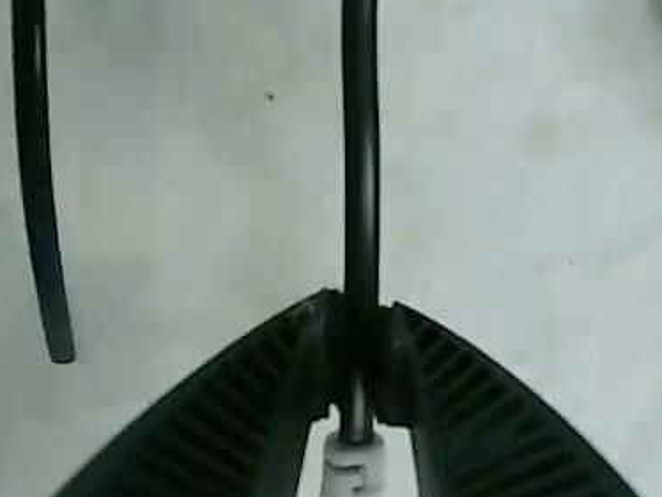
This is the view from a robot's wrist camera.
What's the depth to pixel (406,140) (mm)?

176 mm

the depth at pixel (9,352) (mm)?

183 mm

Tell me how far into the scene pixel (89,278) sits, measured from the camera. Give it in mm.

181 mm

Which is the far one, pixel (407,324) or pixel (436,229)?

Pixel (436,229)

